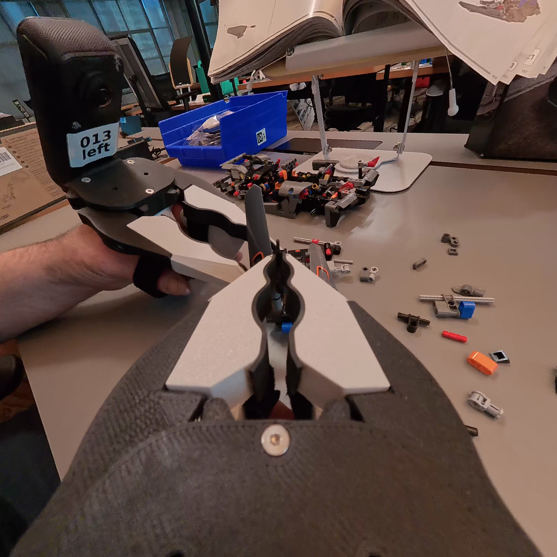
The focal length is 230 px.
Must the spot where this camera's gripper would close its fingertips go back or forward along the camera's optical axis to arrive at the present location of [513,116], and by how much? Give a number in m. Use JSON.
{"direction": "forward", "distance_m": 0.192}

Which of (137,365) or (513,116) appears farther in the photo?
(513,116)

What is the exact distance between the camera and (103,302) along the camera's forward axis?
281 millimetres

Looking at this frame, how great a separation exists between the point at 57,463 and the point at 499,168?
0.611 m

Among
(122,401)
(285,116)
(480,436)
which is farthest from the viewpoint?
(285,116)

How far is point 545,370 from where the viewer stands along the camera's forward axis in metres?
0.158

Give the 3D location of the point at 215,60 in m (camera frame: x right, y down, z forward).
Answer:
(-0.108, -0.373, 0.400)

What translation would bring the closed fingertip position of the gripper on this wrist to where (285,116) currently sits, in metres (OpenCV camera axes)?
(0.018, -0.442, 0.507)

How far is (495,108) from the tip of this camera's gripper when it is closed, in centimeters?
46.2

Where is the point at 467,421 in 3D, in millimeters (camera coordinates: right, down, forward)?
(117, 89, 145)

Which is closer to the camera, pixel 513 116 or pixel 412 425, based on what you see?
pixel 412 425

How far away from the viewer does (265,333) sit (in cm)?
8.0

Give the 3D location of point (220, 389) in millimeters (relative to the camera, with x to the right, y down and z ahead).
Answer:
(-16, 30, 64)

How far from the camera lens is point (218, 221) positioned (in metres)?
0.198

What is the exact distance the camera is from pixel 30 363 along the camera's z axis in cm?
23.1

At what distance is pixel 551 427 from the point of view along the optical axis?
13.7 centimetres

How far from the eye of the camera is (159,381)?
0.065 meters

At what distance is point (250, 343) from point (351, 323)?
37 millimetres

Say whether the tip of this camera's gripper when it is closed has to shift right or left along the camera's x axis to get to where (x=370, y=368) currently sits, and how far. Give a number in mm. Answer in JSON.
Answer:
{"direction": "right", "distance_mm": 27}

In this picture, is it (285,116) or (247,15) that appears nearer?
(247,15)

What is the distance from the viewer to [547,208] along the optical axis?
0.276 meters

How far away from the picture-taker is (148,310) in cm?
26.0

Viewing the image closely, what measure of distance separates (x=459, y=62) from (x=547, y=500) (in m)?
1.213

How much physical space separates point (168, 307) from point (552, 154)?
57.1 centimetres

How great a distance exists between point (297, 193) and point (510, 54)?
0.251m

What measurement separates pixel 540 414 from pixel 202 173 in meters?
0.637

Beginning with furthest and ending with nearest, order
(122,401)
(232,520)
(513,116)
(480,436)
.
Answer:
1. (513,116)
2. (480,436)
3. (122,401)
4. (232,520)
